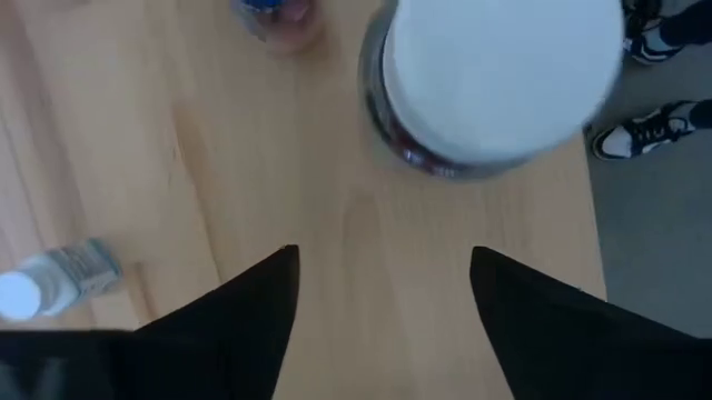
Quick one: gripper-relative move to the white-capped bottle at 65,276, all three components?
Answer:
25.1 centimeters left, 10.1 centimeters down and 15.7 centimeters forward to get there.
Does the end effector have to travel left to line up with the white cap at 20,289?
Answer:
yes
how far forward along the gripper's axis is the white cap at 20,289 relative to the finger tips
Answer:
About 13.4 centimeters, forward only.
